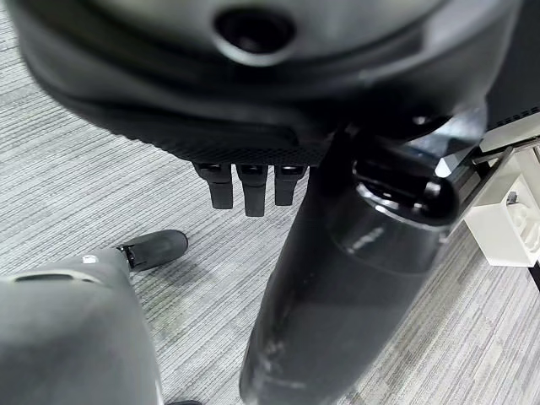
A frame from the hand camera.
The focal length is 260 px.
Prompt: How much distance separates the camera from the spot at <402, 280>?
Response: Roughly 0.060 m.

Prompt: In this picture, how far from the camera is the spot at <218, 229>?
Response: That's 0.605 m.

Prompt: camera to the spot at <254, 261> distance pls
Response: 0.627 m, roughly.

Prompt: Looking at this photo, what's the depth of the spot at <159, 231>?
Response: Roughly 0.523 m.

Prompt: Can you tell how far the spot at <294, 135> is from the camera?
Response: It's roughly 0.060 m from the lens.

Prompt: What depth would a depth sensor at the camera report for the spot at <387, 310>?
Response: Estimated at 0.065 m.

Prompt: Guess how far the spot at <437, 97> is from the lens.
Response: I'd say 0.048 m.

